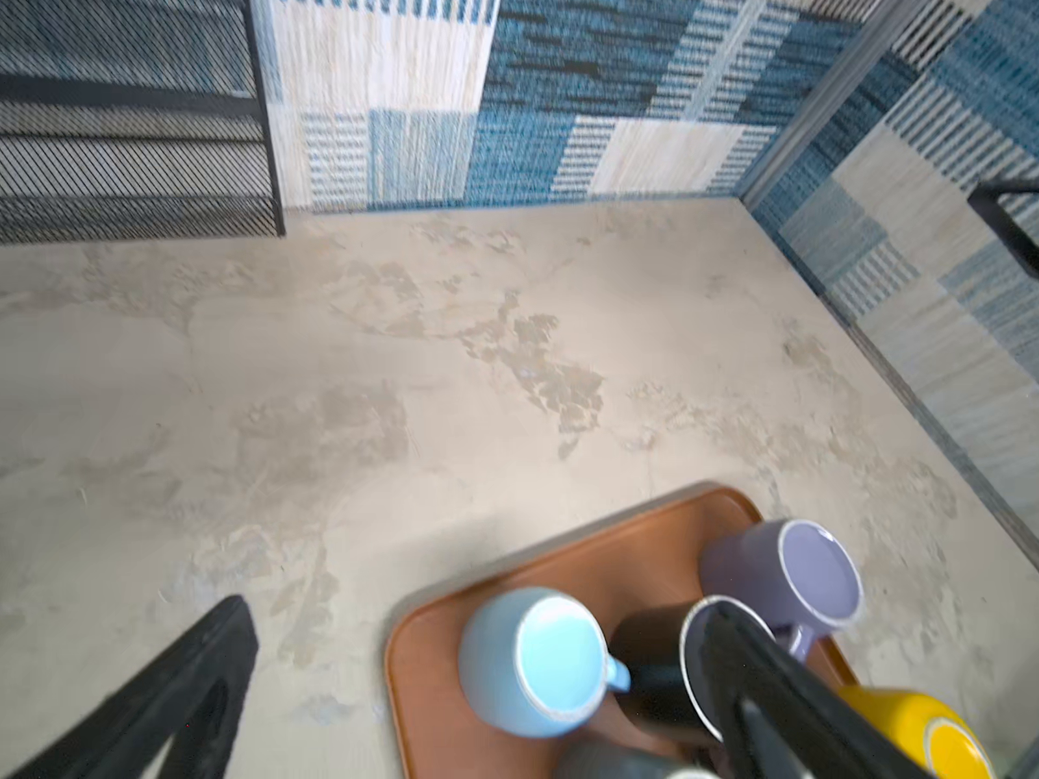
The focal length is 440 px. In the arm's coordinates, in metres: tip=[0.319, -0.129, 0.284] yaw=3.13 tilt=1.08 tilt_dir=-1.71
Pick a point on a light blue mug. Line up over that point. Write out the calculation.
Light blue mug: pixel (539, 669)
Going straight down, the gripper lands at: (400, 674)
Offset right in the image ~ 0.069 m
Offset up in the image ~ -0.001 m
Image right, in the arm's axes = (cos(yaw), sin(yaw)) = (cos(3.13), sin(3.13)) = (-1.000, 0.012)
Image up, in the arm's axes = (-sin(yaw), cos(yaw)) = (-0.012, -1.000)
Move = offset right * image right + offset up * image up = 0.069 * (-1.000, 0.012) + (-0.001) * (-0.012, -1.000) = (-0.069, 0.002) m
New position = tip + move = (0.319, -0.129) + (-0.069, 0.002) = (0.250, -0.127) m
Length of the move = sqrt((-0.069)**2 + 0.002**2) = 0.069 m
Lined up before moving (within 0.02 m)? 0.069 >= 0.02, so no
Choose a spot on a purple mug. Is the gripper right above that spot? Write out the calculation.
Purple mug: pixel (782, 566)
Going straight down, the gripper lands at: (400, 674)
Offset right in the image ~ 0.273 m
Offset up in the image ~ 0.060 m
Image right, in the arm's axes = (cos(yaw), sin(yaw)) = (cos(3.13), sin(3.13)) = (-1.000, 0.012)
Image up, in the arm's axes = (-sin(yaw), cos(yaw)) = (-0.012, -1.000)
Move = offset right * image right + offset up * image up = 0.273 * (-1.000, 0.012) + 0.060 * (-0.012, -1.000) = (-0.274, -0.057) m
New position = tip + move = (0.319, -0.129) + (-0.274, -0.057) = (0.045, -0.186) m
Length of the move = sqrt((-0.274)**2 + (-0.057)**2) = 0.280 m
Lined up (within 0.02 m)? 0.280 >= 0.02, so no
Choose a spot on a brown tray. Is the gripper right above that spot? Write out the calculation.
Brown tray: pixel (630, 566)
Going straight down, the gripper lands at: (400, 674)
Offset right in the image ~ 0.196 m
Offset up in the image ~ 0.075 m
Image right, in the arm's axes = (cos(yaw), sin(yaw)) = (cos(3.13), sin(3.13)) = (-1.000, 0.012)
Image up, in the arm's axes = (-sin(yaw), cos(yaw)) = (-0.012, -1.000)
Move = offset right * image right + offset up * image up = 0.196 * (-1.000, 0.012) + 0.075 * (-0.012, -1.000) = (-0.197, -0.073) m
New position = tip + move = (0.319, -0.129) + (-0.197, -0.073) = (0.122, -0.202) m
Length of the move = sqrt((-0.197)**2 + (-0.073)**2) = 0.210 m
Lined up (within 0.02 m)? 0.210 >= 0.02, so no
